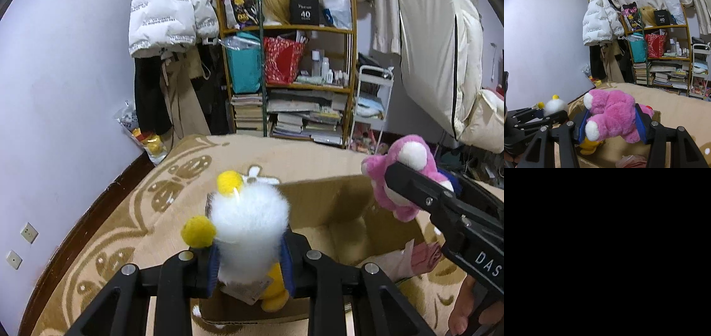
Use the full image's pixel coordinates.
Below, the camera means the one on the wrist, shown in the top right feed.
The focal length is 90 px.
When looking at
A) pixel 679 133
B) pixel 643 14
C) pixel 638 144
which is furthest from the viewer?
pixel 643 14

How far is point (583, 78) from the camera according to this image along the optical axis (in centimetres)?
135.4

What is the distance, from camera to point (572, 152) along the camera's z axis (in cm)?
4.8

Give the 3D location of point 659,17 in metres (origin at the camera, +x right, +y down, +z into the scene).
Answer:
(0.490, -0.640, 0.635)

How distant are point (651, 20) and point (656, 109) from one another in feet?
2.940

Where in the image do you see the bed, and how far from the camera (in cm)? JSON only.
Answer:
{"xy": [681, 108], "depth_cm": 27.2}

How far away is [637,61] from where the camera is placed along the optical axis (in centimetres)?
101.5

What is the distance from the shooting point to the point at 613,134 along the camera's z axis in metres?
0.092

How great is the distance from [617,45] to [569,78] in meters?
0.774

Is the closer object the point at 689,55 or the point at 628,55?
the point at 689,55

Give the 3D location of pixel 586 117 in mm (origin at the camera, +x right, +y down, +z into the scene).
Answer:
(-22, 35, 93)

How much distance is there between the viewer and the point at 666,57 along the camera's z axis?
0.799 m

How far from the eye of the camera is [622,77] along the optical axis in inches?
47.16

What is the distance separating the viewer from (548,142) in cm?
5.5

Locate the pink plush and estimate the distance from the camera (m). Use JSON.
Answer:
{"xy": [612, 114], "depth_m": 0.098}

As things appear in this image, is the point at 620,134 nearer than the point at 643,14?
Yes

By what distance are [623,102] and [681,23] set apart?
0.942 metres

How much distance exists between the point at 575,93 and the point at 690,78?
1.478 metres

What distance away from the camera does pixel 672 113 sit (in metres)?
0.274
